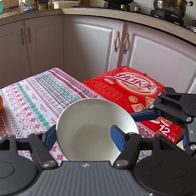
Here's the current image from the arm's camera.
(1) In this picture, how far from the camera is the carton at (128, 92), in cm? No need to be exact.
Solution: 49
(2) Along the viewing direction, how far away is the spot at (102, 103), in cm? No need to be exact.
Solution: 19
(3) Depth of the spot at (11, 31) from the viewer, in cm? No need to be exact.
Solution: 66
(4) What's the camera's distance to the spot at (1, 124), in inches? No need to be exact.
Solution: 11
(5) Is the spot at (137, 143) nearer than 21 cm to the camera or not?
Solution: Yes.
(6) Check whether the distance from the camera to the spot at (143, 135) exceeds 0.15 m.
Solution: Yes.
